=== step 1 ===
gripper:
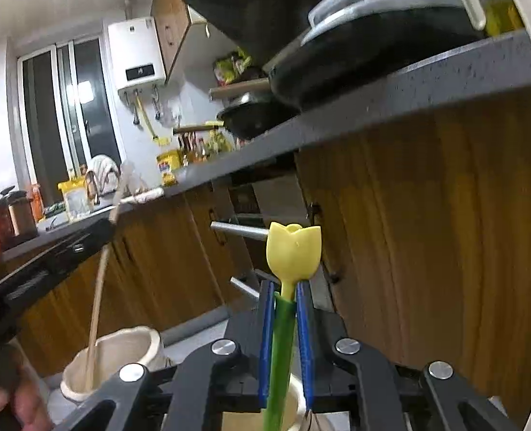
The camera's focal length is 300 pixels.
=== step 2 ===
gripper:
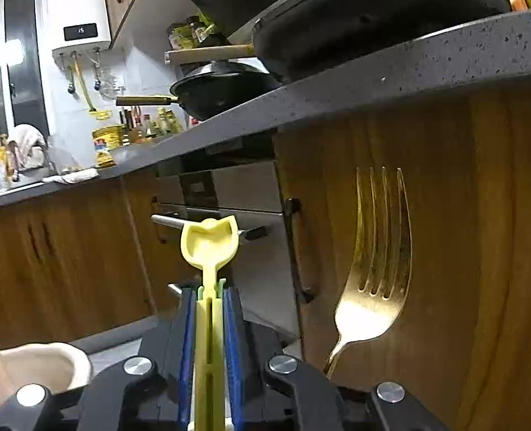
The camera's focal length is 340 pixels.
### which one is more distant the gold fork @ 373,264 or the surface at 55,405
the gold fork @ 373,264

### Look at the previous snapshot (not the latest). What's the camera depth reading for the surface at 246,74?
approx. 1472 mm

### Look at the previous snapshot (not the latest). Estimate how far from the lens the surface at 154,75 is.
approx. 1747 mm

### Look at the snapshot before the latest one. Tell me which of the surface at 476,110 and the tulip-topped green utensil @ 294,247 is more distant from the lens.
the surface at 476,110

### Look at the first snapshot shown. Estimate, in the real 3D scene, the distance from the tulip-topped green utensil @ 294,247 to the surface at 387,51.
approx. 273 mm

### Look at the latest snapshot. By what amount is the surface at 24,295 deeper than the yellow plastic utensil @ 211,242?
approx. 985 mm

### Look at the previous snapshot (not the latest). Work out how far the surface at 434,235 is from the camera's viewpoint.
approx. 305 mm

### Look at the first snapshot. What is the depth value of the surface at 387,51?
approx. 269 mm

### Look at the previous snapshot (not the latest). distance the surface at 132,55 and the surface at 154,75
approx. 237 mm

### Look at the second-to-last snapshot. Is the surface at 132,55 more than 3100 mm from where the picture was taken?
no

